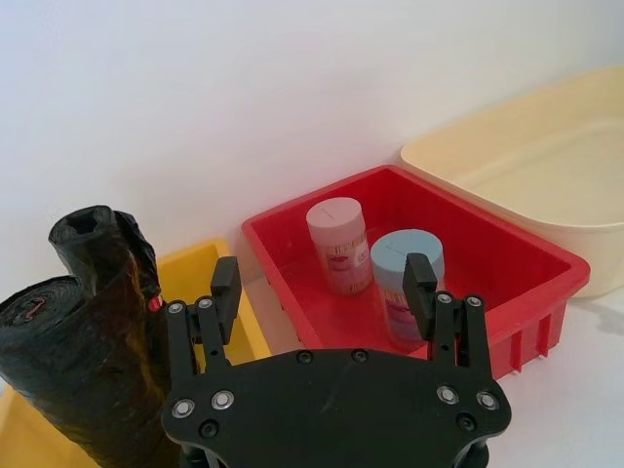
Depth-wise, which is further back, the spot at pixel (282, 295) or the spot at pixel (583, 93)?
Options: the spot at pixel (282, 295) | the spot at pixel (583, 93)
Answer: the spot at pixel (583, 93)
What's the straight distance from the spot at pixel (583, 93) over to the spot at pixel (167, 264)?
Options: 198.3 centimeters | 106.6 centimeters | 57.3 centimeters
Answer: 57.3 centimeters
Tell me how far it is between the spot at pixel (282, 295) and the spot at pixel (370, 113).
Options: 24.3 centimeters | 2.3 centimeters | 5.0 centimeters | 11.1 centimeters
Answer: 24.3 centimeters
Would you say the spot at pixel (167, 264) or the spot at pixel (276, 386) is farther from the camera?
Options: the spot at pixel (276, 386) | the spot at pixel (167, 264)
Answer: the spot at pixel (167, 264)
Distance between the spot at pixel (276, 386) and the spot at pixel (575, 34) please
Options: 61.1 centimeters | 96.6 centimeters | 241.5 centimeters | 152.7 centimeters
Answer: 61.1 centimeters
